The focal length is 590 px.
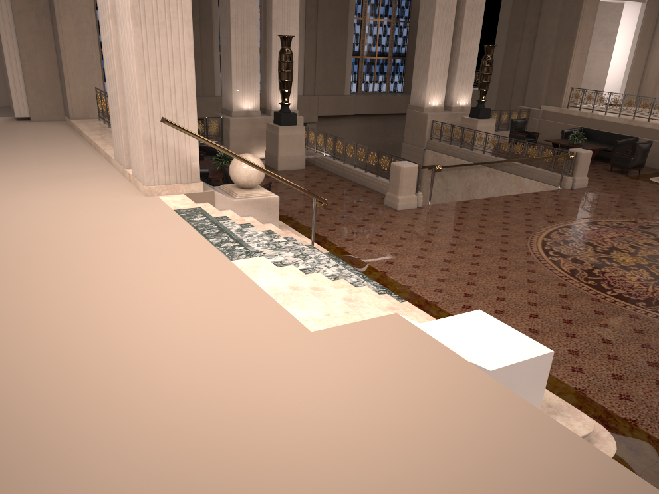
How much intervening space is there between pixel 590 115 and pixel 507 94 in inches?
143

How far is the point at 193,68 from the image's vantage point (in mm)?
7263

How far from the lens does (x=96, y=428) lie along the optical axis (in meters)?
3.04

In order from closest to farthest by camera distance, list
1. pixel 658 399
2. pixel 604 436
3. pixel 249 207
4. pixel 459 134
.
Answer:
pixel 604 436 < pixel 658 399 < pixel 249 207 < pixel 459 134

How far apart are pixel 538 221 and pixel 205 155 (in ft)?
23.3

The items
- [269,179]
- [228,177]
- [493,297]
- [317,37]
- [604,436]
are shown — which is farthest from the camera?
[317,37]

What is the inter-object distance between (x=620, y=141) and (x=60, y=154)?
45.3 feet

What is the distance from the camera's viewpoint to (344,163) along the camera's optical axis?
13.4 meters

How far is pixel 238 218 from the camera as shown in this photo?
25.1 ft

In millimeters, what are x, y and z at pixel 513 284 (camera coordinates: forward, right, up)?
(7817, 2460, -508)

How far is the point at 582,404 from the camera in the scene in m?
5.18

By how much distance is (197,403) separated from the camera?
3300mm

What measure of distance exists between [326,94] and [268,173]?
16395 millimetres

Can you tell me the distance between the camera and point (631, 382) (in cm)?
558

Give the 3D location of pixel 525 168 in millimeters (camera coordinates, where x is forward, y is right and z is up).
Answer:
(14271, 4658, 1847)

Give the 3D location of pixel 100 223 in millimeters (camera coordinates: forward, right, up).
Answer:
(6337, -2444, 249)

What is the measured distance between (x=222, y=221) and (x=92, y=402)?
13.1 feet

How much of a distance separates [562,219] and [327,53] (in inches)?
554

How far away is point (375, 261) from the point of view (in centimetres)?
840

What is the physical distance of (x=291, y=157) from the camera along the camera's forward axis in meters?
13.7

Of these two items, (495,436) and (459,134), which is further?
(459,134)

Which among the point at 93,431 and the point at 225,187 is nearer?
the point at 93,431

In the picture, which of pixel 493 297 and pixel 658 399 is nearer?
pixel 658 399
